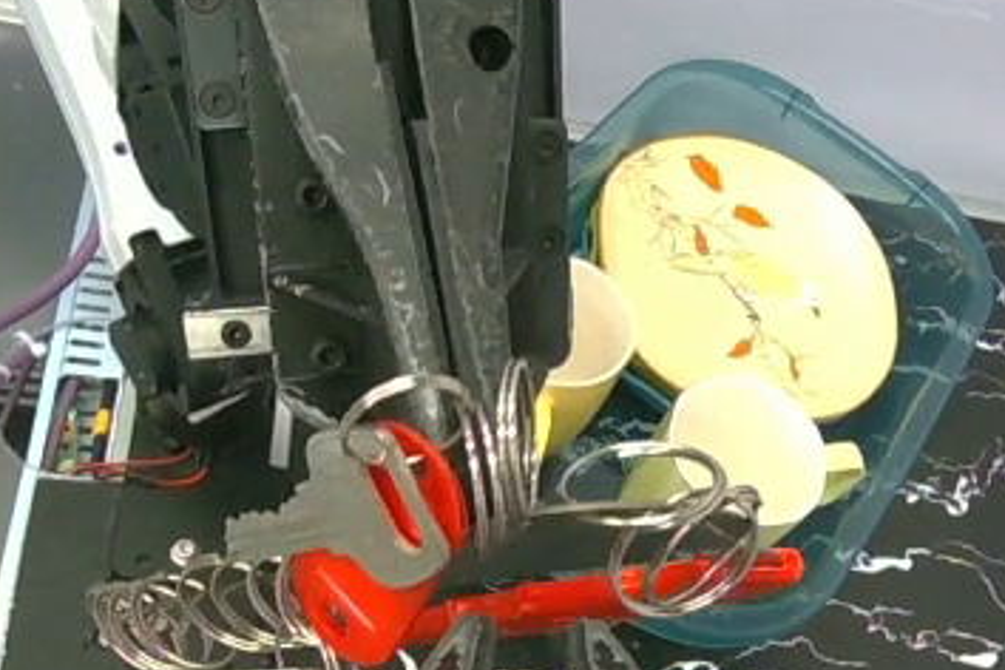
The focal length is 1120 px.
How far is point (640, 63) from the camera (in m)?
0.768
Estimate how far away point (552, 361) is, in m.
0.231
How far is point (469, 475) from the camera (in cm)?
15.4
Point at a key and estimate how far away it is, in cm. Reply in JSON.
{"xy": [356, 506], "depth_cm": 15.8}
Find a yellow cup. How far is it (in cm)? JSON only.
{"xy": [603, 325], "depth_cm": 55.3}
